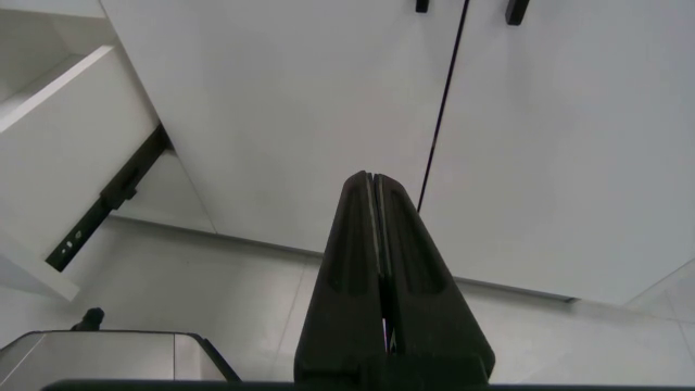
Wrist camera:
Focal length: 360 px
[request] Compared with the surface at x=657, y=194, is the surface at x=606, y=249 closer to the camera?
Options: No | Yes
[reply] No
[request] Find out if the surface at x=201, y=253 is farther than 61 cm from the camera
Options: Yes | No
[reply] Yes
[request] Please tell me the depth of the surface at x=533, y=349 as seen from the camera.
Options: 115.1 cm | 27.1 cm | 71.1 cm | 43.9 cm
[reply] 71.1 cm
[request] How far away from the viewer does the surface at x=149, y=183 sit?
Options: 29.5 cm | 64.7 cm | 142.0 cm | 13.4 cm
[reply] 64.7 cm
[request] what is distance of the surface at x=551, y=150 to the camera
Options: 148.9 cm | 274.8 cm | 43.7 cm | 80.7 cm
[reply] 43.7 cm
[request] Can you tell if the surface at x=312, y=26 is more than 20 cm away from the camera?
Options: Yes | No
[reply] Yes
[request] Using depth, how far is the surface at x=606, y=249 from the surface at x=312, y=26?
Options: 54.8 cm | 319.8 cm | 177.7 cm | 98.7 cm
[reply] 54.8 cm
